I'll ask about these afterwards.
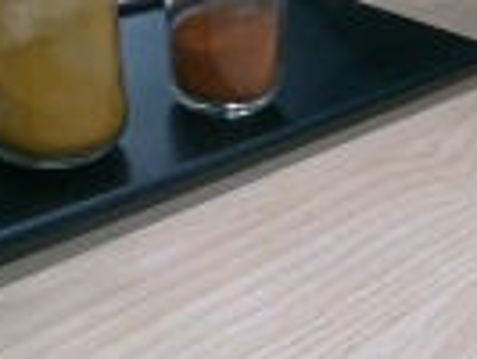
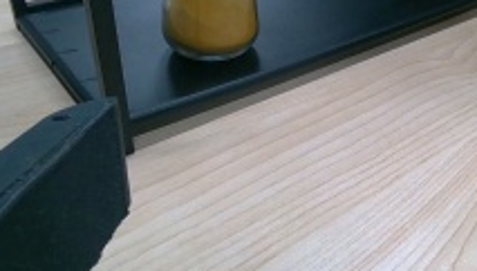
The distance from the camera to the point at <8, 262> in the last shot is 6.8 cm.
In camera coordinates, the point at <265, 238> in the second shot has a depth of 24.8 cm.
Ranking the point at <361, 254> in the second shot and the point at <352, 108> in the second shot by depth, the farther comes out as the point at <352, 108> in the second shot.
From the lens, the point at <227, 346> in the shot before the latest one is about 26.9 cm away.
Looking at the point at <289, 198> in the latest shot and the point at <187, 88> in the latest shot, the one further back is the point at <187, 88> in the latest shot.
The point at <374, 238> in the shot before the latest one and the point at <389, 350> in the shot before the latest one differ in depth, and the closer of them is the point at <389, 350> in the shot before the latest one.
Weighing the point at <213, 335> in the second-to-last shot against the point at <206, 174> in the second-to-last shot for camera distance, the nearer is the point at <213, 335> in the second-to-last shot.
